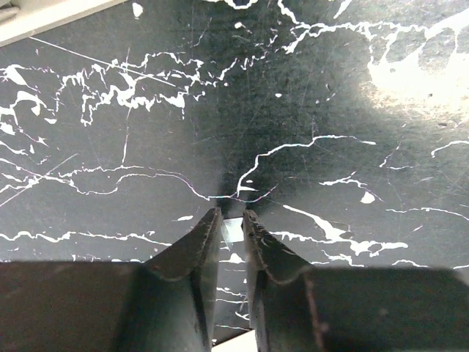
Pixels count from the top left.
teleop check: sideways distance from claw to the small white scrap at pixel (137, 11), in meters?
left 0.036 m
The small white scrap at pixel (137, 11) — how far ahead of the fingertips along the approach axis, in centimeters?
about 3.8 cm
